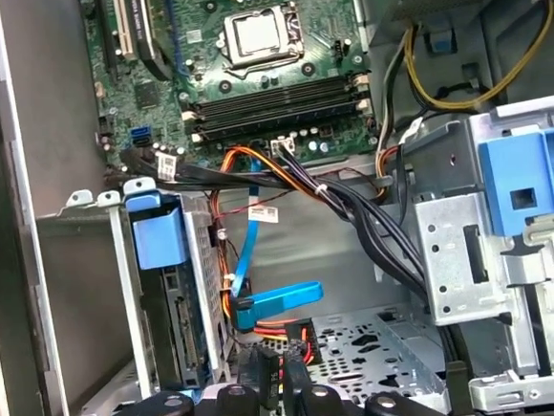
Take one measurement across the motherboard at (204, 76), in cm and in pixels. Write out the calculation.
True span ≈ 24.4 cm
Endpoints: (94, 76), (367, 76)
Span in pixels = 367 − 94 = 273 px
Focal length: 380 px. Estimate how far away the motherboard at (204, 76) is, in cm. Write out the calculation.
Depth = focal length × true span ÷ span in pixels = 380 × 24.4 ÷ 273 = 34.0 cm
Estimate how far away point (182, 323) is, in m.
0.205
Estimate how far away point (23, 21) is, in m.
0.261
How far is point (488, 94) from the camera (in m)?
0.271
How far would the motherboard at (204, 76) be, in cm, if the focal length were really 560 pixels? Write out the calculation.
Depth = focal length × true span ÷ span in pixels = 560 × 24.4 ÷ 273 = 50.1 cm
